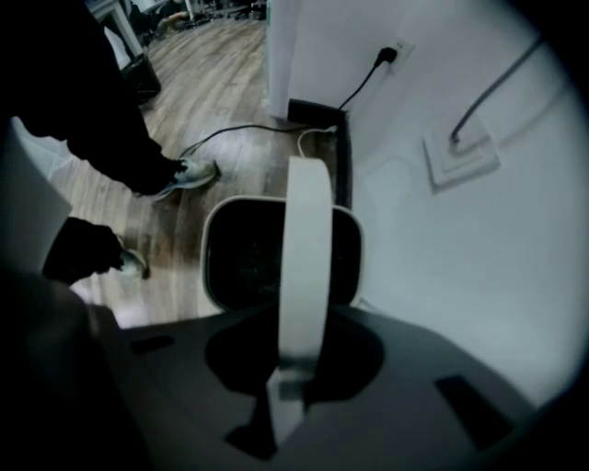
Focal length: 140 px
How far is the spot at <353, 141> from me, looking through this camera, in mm? Roughly is fine.
=> Approximately 349 millimetres
What distance is the spot at <337, 167> from the camera at, in mm? Roughly is fine.
=> Approximately 431 millimetres
Work out how far the spot at <396, 300> is from the camera's viewpoint. Answer in mm. Roughly is fine.
=> Approximately 175 millimetres
Is the spot at <386, 259> located more distant from the camera compared to the spot at <288, 131>?
=> Nope
